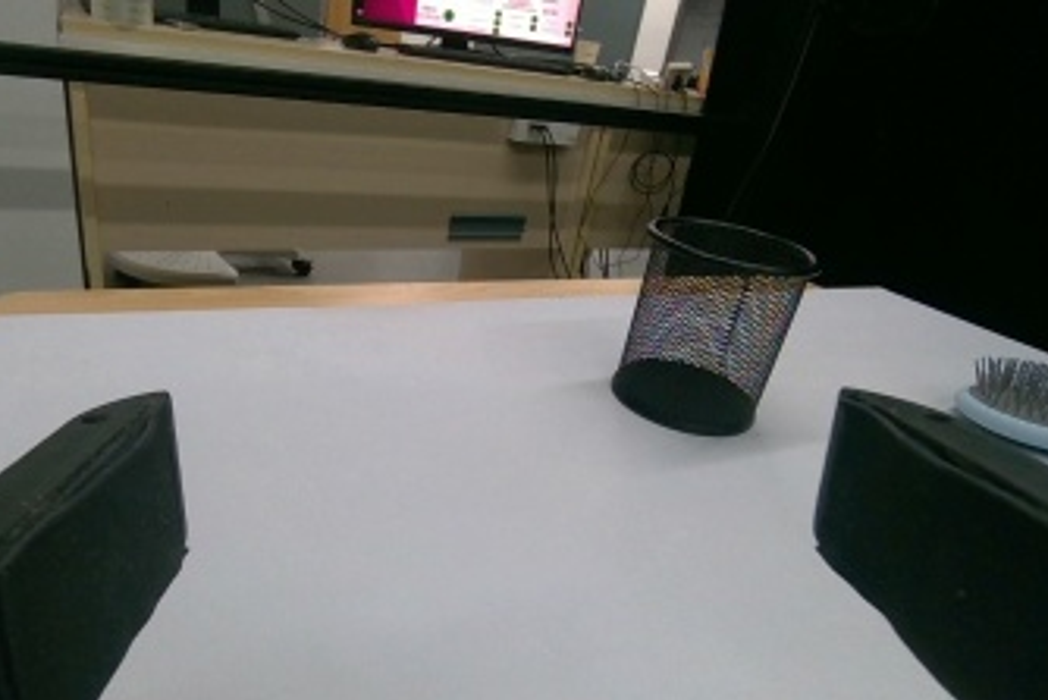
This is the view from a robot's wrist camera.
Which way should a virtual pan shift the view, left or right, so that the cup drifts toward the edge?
Left
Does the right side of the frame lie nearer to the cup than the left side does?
Yes
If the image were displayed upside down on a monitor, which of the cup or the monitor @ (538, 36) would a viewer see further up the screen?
The cup
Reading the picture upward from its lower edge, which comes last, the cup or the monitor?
The monitor
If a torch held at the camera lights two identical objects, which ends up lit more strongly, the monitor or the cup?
The cup
